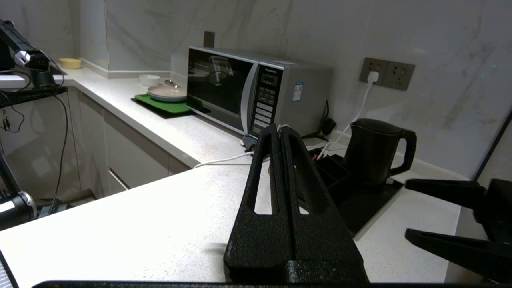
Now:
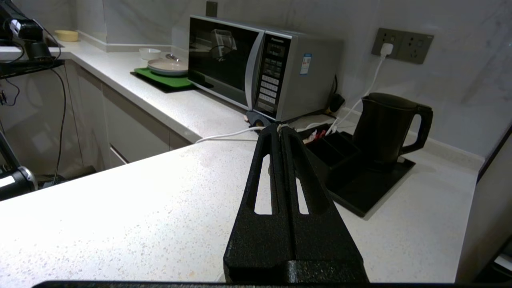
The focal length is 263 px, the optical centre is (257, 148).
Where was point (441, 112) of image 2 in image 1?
[425, 135]
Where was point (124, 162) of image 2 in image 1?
[123, 186]
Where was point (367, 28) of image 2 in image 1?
[354, 57]
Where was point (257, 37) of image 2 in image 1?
[251, 67]
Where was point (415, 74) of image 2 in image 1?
[401, 99]
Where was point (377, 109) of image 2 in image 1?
[364, 135]
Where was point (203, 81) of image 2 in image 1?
[201, 106]
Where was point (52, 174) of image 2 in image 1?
[50, 198]
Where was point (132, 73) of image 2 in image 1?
[132, 99]
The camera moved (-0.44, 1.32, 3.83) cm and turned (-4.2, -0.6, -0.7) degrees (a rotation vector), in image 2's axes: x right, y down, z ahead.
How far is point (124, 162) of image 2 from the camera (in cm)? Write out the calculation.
Same point in image 1: (123, 186)
Lens distortion: small
Without the rotation = (123, 186) rotated by (4.2, 0.6, 0.7) degrees = (127, 165)
Parallax in x = 127 − 124 = 3 px, too small to triangulate
Estimated depth ≈ 127.9 cm
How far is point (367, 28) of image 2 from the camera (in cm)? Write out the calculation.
Same point in image 1: (354, 57)
Lens distortion: small
Without the rotation = (354, 57) rotated by (4.2, 0.6, 0.7) degrees = (361, 36)
Parallax in y = 36 − 28 = 8 px, too small to triangulate
Estimated depth ≈ 90.9 cm
